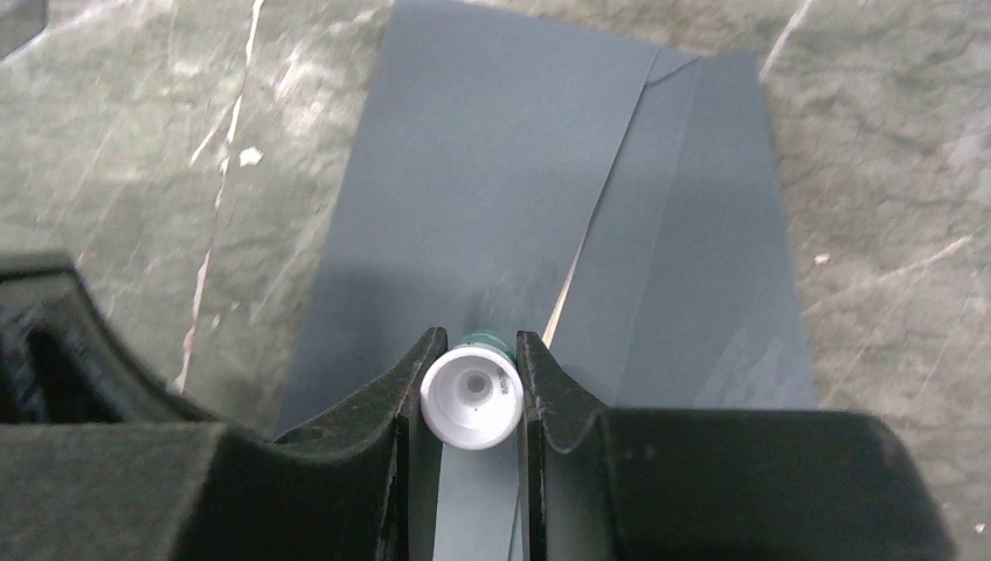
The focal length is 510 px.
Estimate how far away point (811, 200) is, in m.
0.168
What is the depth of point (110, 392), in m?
0.087
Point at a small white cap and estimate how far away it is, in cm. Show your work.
Pixel: (472, 388)
Edges: (471, 344), (471, 449)
Apparent size = 449 − 344 = 105 px
Physical size ≈ 2.1 cm
Depth = focal length × physical size / apparent size = 510 × 2.1 / 105 = 10.2 cm
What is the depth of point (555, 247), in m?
0.174
